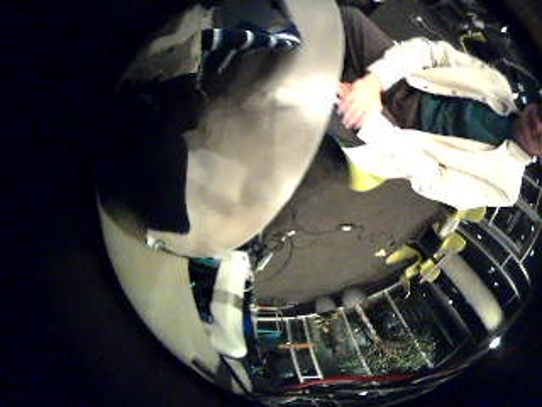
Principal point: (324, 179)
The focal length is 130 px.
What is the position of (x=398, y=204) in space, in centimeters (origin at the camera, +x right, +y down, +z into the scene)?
(92.9, 31.7, 145.4)

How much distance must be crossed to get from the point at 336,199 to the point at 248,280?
936 mm

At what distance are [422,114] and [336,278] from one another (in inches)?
96.99

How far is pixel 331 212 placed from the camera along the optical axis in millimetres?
1226

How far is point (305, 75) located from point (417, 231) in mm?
2738

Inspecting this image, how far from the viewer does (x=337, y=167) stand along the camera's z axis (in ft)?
3.470

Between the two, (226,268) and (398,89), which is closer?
(226,268)

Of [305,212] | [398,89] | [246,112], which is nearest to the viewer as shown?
[246,112]

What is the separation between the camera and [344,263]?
1.681m

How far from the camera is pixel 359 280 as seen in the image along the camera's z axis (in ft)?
7.018

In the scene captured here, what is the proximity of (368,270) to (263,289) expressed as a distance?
1930 millimetres

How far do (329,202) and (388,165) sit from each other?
2.633 feet

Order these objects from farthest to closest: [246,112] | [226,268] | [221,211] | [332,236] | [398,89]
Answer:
1. [332,236]
2. [398,89]
3. [226,268]
4. [221,211]
5. [246,112]

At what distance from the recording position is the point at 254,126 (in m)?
0.167

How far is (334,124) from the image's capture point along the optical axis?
0.392 meters

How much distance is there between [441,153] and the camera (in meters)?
0.284

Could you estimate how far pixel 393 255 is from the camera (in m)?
1.985

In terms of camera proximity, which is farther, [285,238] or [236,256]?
[285,238]

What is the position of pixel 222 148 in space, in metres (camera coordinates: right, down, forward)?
(-0.162, -0.049, 0.163)

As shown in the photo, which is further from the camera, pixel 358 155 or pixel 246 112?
pixel 358 155

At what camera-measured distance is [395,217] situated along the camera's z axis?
154.4cm

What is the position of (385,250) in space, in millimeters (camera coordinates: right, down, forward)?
(1001, 1183, 1831)

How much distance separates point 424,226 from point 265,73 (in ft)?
9.448
